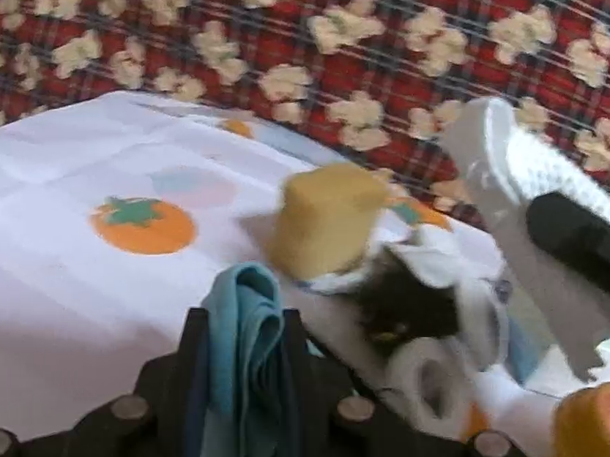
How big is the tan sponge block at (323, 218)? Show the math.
Real size ≈ 8.6 cm
Edge pixels: (299, 279), (346, 163)
Size in pixels = √((346 − 299)² + (279 − 163)²) = 125 px
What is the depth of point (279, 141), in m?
0.56
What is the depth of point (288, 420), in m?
0.08
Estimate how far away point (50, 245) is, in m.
0.28
